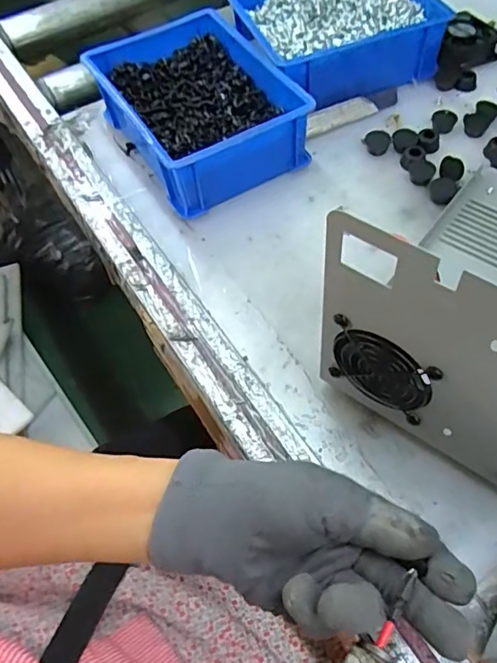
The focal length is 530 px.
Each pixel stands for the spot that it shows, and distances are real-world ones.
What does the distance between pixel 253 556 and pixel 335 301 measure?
0.468 feet

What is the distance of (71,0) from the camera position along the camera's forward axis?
0.77 meters

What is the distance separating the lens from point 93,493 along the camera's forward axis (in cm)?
28.4

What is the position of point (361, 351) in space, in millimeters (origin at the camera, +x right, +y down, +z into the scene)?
(69, 13, 319)

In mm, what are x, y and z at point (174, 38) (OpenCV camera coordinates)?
(-72, -293, 574)

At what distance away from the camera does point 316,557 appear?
0.26 metres

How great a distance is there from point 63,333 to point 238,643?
1072 mm

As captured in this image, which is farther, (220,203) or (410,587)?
(220,203)

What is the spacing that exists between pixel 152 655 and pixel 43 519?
16.9 centimetres

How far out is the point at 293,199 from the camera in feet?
1.66

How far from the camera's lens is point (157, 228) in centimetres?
49.8

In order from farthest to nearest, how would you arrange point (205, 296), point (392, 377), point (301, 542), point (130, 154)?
point (130, 154), point (205, 296), point (392, 377), point (301, 542)

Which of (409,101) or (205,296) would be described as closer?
(205,296)

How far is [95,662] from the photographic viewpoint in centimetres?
35.7

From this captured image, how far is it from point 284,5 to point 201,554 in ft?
1.82

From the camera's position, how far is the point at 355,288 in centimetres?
28.5

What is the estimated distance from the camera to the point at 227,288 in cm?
45.9

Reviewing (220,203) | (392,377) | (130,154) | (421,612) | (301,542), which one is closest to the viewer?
(421,612)

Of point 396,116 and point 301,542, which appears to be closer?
point 301,542

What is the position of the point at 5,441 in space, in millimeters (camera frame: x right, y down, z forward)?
(-139, 65, 316)

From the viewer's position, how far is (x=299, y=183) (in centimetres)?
51.7

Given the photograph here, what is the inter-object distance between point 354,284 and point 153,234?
260 mm

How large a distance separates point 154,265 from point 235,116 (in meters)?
0.17
